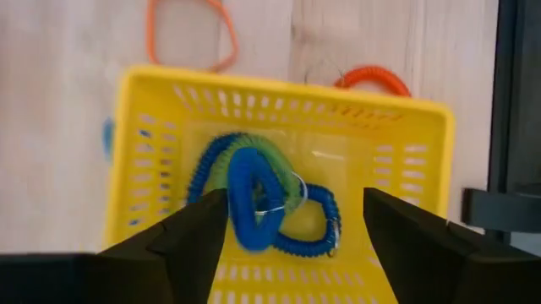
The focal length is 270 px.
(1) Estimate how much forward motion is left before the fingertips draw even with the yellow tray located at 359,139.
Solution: Still 3.1 in.
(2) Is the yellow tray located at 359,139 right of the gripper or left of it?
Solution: Right, I think.
